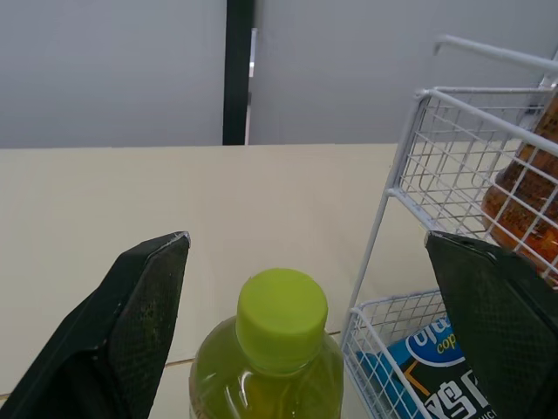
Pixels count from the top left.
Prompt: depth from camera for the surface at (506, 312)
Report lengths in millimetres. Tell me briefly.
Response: The z-distance from the camera to the surface at (506, 312) is 67 mm.

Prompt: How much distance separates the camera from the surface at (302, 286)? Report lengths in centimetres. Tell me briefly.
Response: Looking through the camera, the surface at (302, 286) is about 10.8 cm away.

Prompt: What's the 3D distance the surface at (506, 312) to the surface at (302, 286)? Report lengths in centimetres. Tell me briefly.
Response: The surface at (506, 312) and the surface at (302, 286) are 5.6 cm apart.

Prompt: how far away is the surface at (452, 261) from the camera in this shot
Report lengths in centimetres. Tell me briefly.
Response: In this image, the depth of the surface at (452, 261) is roughly 8.7 cm.

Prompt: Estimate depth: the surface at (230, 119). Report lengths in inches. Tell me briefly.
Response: Looking through the camera, the surface at (230, 119) is about 27.8 in away.

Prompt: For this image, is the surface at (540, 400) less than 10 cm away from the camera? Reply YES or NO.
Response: YES.

